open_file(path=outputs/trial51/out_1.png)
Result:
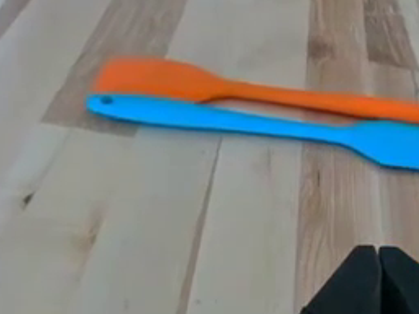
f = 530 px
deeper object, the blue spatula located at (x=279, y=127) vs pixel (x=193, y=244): The blue spatula located at (x=279, y=127)
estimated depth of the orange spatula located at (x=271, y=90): 32.3 centimetres
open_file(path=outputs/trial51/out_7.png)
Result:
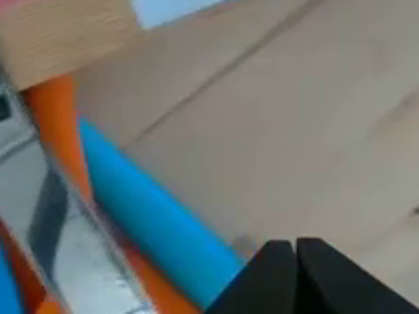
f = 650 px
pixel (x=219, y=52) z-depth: 18.6 centimetres
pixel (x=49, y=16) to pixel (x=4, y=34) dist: 1.0 centimetres
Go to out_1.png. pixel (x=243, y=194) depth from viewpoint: 26.8 centimetres
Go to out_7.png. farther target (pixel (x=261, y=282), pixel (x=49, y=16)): Pixel (x=49, y=16)
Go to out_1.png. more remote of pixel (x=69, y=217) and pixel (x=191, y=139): Pixel (x=191, y=139)
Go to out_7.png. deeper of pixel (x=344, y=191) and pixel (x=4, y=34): Pixel (x=344, y=191)
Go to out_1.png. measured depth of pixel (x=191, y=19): 37.9 centimetres
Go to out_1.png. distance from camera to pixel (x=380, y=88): 34.4 centimetres
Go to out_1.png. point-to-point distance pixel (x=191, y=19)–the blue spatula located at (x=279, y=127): 12.1 centimetres
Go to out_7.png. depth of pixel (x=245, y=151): 19.3 centimetres
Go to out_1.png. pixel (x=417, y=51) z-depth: 38.2 centimetres
